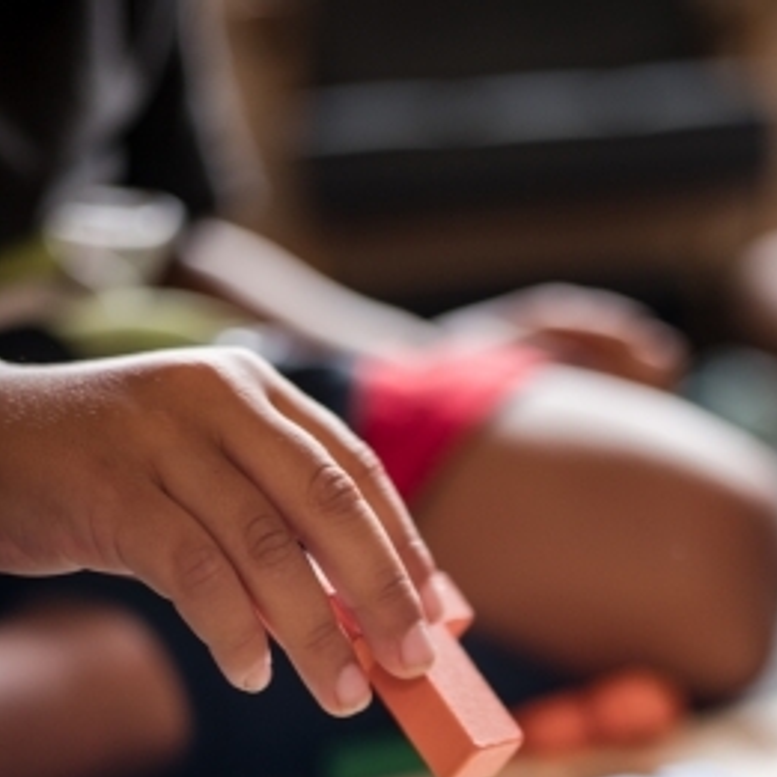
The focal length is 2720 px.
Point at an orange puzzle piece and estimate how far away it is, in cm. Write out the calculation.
Position in the image: (445, 701)
Edge pixels: (334, 596), (492, 775)
Apparent span = sqrt((492 - 334)^2 + (775 - 596)^2) = 239 px
Real span: about 4.2 cm
Distance = focal length * real span / apparent span = 2720 * 4.2 / 239 = 47.8 cm
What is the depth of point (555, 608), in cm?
66.2
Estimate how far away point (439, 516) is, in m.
0.657
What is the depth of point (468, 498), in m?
0.658
